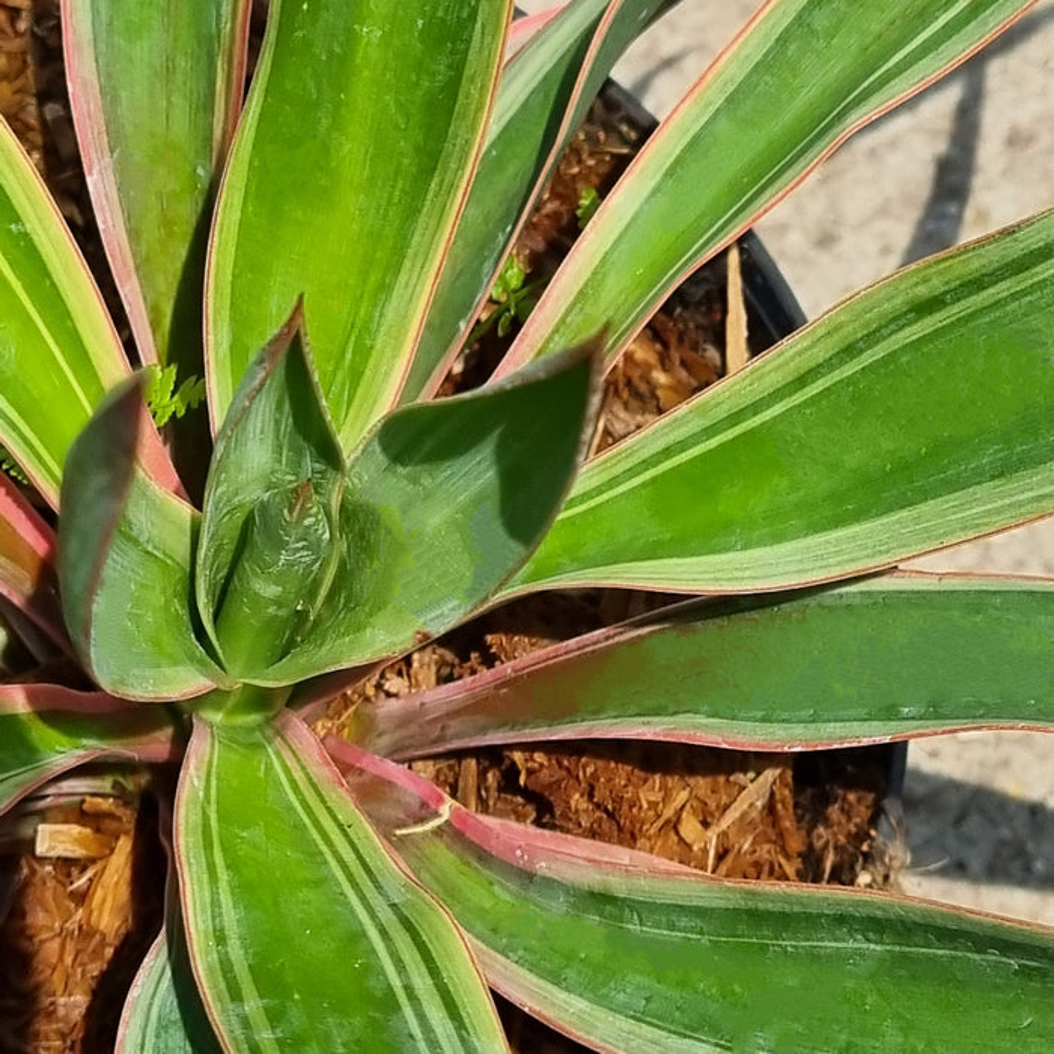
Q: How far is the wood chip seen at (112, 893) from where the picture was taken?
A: The camera is 40.7cm from the wood chip seen at (112, 893).
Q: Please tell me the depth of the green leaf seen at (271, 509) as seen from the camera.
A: Maybe 30.9cm.
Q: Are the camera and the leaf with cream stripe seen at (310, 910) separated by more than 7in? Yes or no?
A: Yes.
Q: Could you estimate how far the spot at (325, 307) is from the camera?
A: Roughly 35.7cm from the viewpoint.
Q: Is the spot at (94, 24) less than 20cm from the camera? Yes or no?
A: No.
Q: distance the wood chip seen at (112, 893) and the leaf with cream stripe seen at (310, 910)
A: Estimated: 10.5cm.
